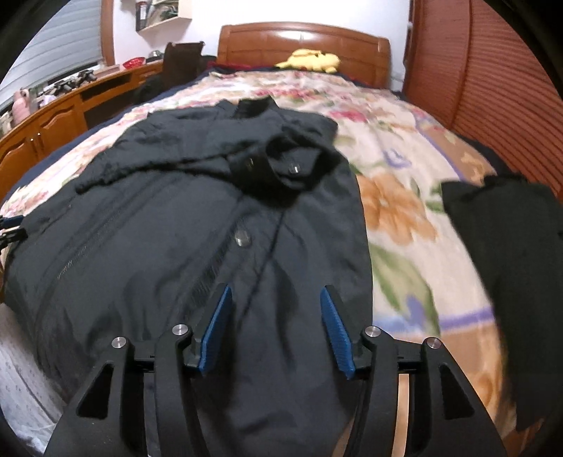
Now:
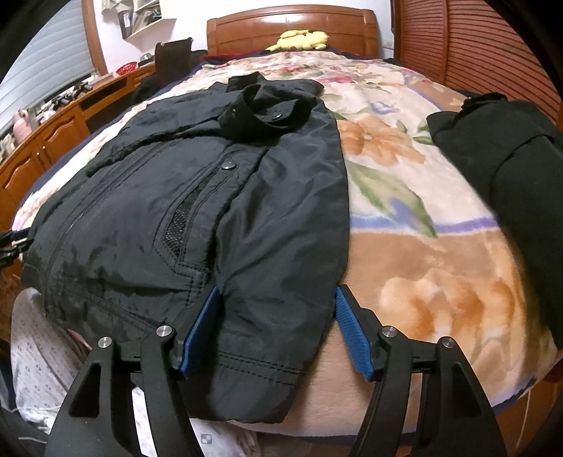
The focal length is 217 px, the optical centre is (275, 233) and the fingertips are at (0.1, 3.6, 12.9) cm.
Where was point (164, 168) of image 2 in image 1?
[165, 222]
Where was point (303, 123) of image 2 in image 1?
[320, 177]
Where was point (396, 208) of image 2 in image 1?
[411, 308]
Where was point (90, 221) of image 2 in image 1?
[82, 279]
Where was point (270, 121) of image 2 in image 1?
[287, 175]
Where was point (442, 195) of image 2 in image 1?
[450, 284]
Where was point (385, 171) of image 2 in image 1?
[401, 255]
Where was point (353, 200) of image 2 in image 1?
[375, 303]
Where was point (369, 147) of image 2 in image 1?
[385, 218]
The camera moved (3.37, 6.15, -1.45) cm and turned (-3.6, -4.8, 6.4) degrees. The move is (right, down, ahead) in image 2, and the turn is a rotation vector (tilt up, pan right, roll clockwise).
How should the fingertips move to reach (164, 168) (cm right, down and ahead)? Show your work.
Match in image 1: (165, 222)
Lens distortion: too large to triangulate
Depth by eye: about 21.4 cm
Right of the camera: about -12.5 cm
Down from the camera: about -7.3 cm
Offset = (right, down, depth) - fingertips = (-12.5, -7.3, 21.4) - (0.1, 3.6, 12.9) = (-12.6, -10.9, 8.5) cm
Between the fingers? no
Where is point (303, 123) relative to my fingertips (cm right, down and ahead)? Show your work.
Match in image 1: (320, 177)
Lens distortion: too large to triangulate
Depth by eye: about 25.4 cm
Right of the camera: about 3.7 cm
Down from the camera: about -14.3 cm
Offset = (right, down, depth) - fingertips = (3.7, -14.3, 25.4) - (0.1, 3.6, 12.9) = (3.6, -17.9, 12.5) cm
Between the fingers? no
